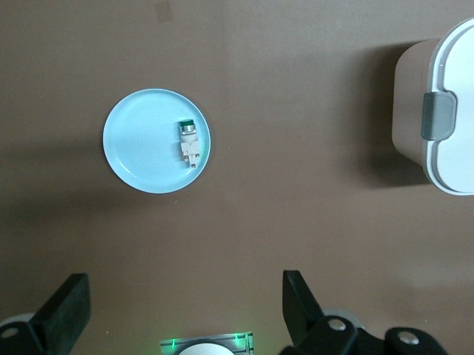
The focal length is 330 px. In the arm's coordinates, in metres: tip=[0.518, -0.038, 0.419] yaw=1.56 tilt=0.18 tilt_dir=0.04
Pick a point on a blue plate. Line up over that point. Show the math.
Blue plate: pixel (142, 148)
Going straight down, the gripper lands at: (199, 128)
Offset right in the image ≈ -0.103 m
Offset up in the image ≈ -0.033 m
Image right, in the arm's axes = (cos(yaw), sin(yaw)) = (cos(1.56), sin(1.56)) = (0.011, 1.000)
Image up, in the arm's axes = (-sin(yaw), cos(yaw)) = (-1.000, 0.011)
Move = offset right · image right + offset up · image up = -0.103 · (0.011, 1.000) + (-0.033) · (-1.000, 0.011) = (0.032, -0.103) m
Goal = tip + move = (0.518, -0.038) + (0.032, -0.103) = (0.550, -0.141) m
Distance to move = √(0.032² + (-0.103)²) = 0.108 m
Lined up to begin with (within 0.02 m)? 0.108 ≥ 0.02, so no
